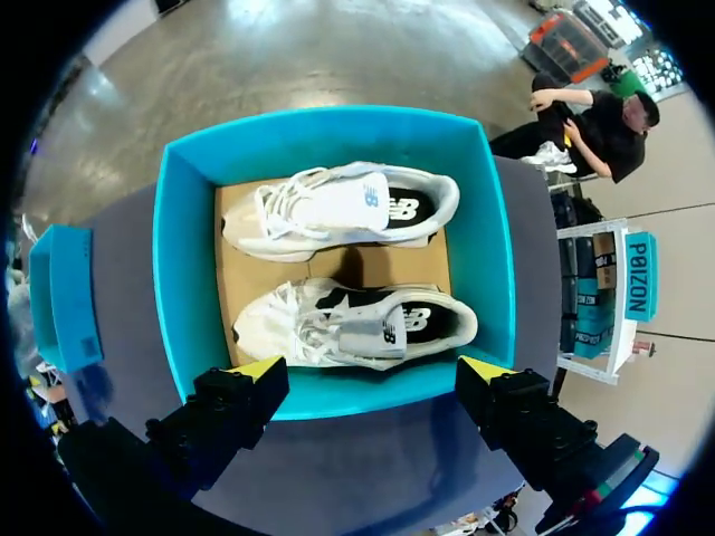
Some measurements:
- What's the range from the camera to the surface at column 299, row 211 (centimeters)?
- ~22.8 centimetres
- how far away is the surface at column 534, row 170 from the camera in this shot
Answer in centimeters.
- ~41.2 centimetres
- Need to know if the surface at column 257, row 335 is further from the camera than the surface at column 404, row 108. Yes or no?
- yes
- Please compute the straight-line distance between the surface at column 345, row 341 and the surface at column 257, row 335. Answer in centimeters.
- ~11.1 centimetres
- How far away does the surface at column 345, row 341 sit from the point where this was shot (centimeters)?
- ~22.5 centimetres
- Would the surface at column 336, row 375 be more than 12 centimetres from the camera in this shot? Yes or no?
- yes
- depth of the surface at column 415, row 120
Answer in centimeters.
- ~21.6 centimetres
